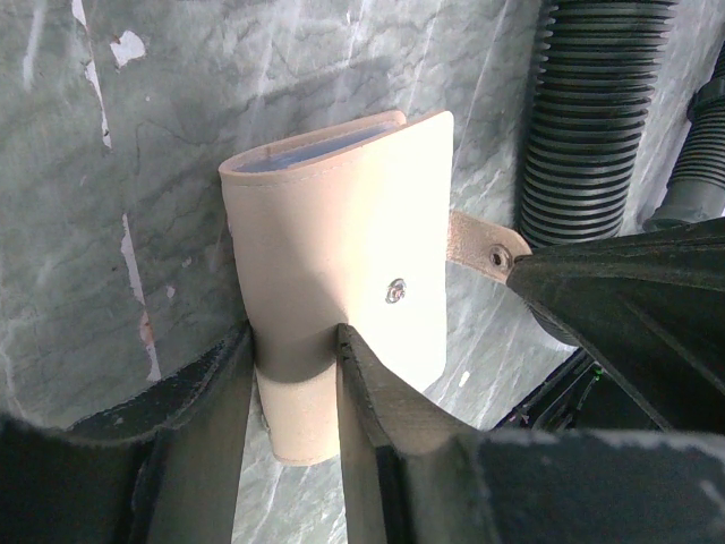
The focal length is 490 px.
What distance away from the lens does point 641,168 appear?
15.77 inches

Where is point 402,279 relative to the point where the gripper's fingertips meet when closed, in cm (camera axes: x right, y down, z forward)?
(3.3, -1.6, 0.9)

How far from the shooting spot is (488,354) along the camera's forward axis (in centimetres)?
30.5

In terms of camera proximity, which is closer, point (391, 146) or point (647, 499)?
point (647, 499)

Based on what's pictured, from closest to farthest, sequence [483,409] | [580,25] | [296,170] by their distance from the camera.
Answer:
[296,170]
[580,25]
[483,409]

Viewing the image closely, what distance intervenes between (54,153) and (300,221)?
0.185 ft

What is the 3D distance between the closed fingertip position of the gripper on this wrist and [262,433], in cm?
5.2

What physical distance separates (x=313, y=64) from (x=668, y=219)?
377 mm

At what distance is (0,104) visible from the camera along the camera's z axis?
8.8 cm

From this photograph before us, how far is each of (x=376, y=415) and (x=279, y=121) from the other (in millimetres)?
91

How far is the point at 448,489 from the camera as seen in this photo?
0.038m

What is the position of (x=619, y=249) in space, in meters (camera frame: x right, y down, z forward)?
(0.073, -0.006, 0.147)

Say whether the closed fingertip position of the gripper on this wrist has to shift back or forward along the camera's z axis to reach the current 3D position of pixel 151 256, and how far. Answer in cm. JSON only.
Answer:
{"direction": "back", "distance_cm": 2.7}

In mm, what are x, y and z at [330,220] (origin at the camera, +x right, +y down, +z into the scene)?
(-9, -13, 125)

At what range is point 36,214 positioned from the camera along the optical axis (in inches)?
3.87

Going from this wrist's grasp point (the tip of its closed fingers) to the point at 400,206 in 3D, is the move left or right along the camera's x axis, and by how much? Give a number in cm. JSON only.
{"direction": "right", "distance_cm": 3.1}

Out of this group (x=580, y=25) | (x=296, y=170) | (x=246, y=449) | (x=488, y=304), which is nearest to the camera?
(x=296, y=170)

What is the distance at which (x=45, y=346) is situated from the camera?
0.356ft

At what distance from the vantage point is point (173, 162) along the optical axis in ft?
0.386

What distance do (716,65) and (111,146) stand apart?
1.663 ft

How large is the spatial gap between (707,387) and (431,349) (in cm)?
8.1

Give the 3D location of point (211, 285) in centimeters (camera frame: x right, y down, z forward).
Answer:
(-4.4, 0.4, 13.8)

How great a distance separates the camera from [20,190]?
0.095 metres

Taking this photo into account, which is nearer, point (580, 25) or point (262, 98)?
point (262, 98)

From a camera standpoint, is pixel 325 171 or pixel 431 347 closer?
pixel 325 171

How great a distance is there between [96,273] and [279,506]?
0.134 metres

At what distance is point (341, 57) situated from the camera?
14.6 centimetres
